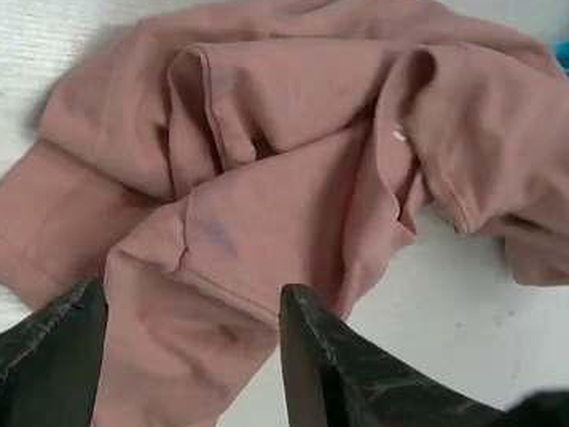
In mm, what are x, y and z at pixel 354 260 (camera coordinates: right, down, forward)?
(29, 20, 273)

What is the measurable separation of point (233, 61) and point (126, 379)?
147 millimetres

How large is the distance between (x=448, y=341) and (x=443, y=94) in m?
0.20

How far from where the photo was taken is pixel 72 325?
115mm

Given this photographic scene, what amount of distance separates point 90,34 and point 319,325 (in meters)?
0.19

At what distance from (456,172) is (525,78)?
5.7 cm

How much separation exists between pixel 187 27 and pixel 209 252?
0.09 m

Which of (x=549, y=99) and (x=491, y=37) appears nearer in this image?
(x=549, y=99)

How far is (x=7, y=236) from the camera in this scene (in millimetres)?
241

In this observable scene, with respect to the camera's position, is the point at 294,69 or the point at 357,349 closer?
the point at 357,349

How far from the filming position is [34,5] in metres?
0.24

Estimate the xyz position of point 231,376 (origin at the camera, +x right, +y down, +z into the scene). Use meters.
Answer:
(-0.025, 0.077, 0.293)

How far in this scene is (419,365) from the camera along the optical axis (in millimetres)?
434

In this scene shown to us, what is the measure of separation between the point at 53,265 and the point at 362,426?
21.3 centimetres

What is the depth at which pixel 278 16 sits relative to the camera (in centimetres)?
28.0

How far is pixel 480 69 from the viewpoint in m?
0.32

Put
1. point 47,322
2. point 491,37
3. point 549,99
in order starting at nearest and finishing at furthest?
point 47,322 → point 549,99 → point 491,37

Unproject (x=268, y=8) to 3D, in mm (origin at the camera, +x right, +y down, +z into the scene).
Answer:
(-7, -91, 282)

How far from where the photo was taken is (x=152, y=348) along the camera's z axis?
271 millimetres

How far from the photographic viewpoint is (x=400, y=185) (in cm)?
32.1

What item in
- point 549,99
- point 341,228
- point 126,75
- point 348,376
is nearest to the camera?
point 348,376

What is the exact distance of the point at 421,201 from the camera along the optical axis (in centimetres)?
34.8

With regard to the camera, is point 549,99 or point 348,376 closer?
point 348,376
